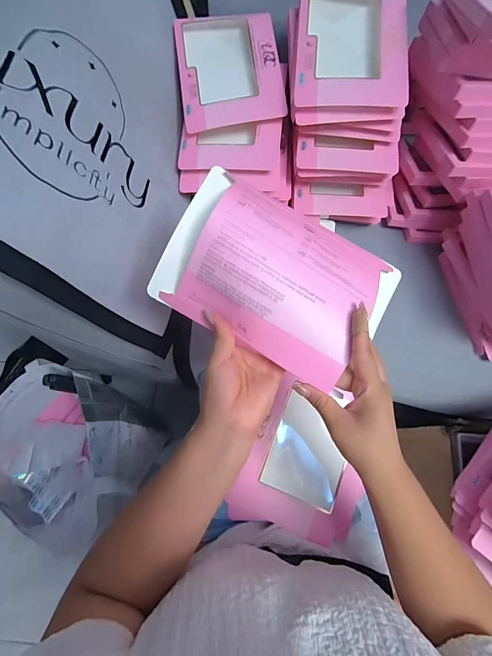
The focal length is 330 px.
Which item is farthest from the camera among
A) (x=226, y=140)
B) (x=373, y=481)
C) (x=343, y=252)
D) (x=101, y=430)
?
(x=101, y=430)

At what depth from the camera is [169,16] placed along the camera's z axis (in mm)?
552

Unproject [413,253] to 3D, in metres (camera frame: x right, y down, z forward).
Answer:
(0.309, -0.138, 0.615)

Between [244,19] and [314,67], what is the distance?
0.185 metres

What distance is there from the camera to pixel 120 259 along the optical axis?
430 mm

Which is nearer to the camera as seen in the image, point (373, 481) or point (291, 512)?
point (373, 481)

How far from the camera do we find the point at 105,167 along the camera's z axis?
0.406m

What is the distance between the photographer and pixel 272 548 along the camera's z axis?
42.8cm

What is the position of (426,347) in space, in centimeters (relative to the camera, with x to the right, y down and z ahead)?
(30.9, 3.3, 57.0)

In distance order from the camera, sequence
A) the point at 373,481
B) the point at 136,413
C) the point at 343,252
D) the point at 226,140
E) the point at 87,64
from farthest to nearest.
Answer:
1. the point at 136,413
2. the point at 226,140
3. the point at 87,64
4. the point at 343,252
5. the point at 373,481

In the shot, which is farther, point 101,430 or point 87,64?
point 101,430

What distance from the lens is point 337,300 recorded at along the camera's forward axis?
0.313 meters

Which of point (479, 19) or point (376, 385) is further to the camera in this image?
point (479, 19)

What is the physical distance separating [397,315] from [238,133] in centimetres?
40.9

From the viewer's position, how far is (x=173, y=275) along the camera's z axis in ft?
1.099

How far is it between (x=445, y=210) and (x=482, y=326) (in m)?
0.213

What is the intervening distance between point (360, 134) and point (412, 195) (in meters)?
0.163

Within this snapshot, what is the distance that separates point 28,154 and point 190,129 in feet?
0.880

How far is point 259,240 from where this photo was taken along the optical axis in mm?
304

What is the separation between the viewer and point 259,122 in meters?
0.516

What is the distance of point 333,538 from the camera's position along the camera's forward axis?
0.449 m

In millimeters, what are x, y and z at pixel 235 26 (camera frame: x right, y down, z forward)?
(-17, -503, 555)
